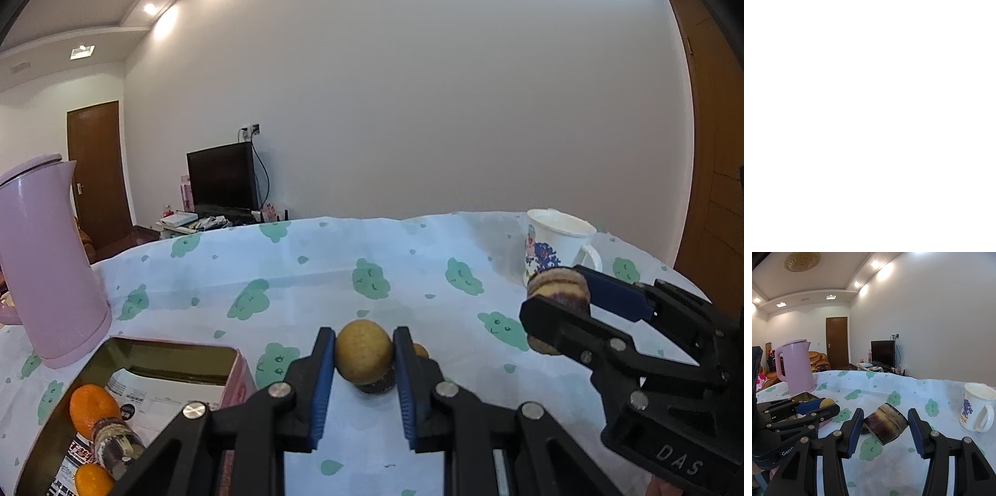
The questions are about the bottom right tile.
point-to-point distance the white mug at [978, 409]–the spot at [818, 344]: 4.6 meters
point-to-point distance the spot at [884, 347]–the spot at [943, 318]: 1.1 meters
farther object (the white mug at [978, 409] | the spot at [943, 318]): the spot at [943, 318]
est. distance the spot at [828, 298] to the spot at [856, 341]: 2.1 meters
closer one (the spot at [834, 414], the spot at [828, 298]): the spot at [834, 414]
